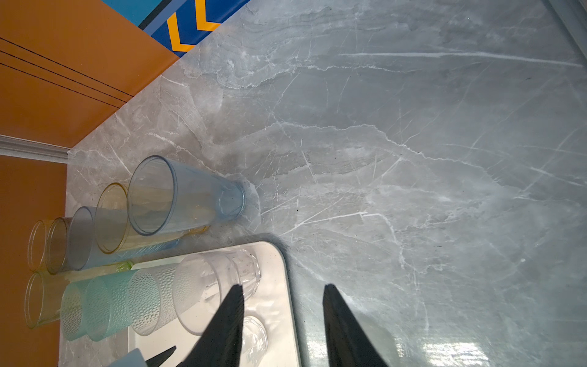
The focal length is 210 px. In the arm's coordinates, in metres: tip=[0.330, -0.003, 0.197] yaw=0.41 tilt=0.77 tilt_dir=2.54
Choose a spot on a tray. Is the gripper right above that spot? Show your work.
Tray: pixel (267, 305)
Going straight down, the gripper lands at: (353, 243)
Offset right in the image ≈ -0.123 m
Offset up in the image ≈ -0.086 m
Image right, in the arm's axes = (cos(yaw), sin(yaw)) = (cos(0.41), sin(0.41)) = (0.917, 0.399)
Image up, in the arm's axes = (-sin(yaw), cos(yaw)) = (-0.399, 0.917)
Move = offset right × image right + offset up × image up = -0.123 × (0.917, 0.399) + (-0.086) × (-0.399, 0.917) = (-0.078, -0.128) m
New position = tip + move = (0.330, -0.003) + (-0.078, -0.128) = (0.252, -0.131) m
Distance to move = √((-0.078)² + (-0.128)²) = 0.150 m
Lined up (within 0.02 m)? 0.150 ≥ 0.02, so no
